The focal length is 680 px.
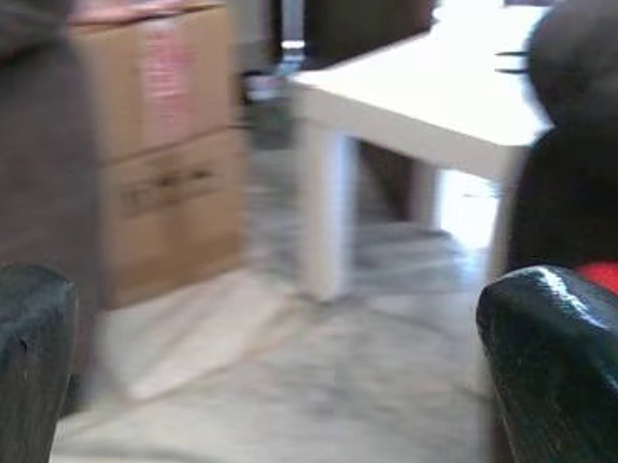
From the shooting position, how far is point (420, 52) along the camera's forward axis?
962mm

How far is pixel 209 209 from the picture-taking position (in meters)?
1.035

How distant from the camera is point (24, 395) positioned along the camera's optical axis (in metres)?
0.071

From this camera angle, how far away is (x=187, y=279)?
1.063m

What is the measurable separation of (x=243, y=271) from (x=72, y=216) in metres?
0.419

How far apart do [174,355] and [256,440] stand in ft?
0.613

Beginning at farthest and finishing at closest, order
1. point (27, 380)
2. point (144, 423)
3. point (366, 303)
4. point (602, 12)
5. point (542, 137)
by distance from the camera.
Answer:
1. point (366, 303)
2. point (144, 423)
3. point (542, 137)
4. point (602, 12)
5. point (27, 380)

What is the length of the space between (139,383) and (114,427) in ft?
0.246

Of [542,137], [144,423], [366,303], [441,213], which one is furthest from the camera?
[441,213]

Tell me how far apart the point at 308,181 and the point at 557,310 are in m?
0.861

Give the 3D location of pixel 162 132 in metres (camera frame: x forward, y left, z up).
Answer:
(0.936, 0.205, 0.138)

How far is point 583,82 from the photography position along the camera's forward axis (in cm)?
35.5

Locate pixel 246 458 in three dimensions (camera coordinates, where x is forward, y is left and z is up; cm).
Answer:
(79.9, 7.5, -27.0)

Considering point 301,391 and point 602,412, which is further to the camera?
point 301,391

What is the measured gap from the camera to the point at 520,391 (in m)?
0.091

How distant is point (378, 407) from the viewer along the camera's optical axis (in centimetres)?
87.0

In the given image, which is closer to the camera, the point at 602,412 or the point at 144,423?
the point at 602,412

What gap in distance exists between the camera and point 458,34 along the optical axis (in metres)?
1.033

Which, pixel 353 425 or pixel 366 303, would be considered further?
pixel 366 303

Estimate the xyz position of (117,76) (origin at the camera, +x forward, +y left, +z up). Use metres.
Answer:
(0.865, 0.249, 0.202)

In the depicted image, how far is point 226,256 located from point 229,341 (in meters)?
0.177

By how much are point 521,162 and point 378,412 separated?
1.655 ft

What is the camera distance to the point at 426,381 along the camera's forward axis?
0.907 meters
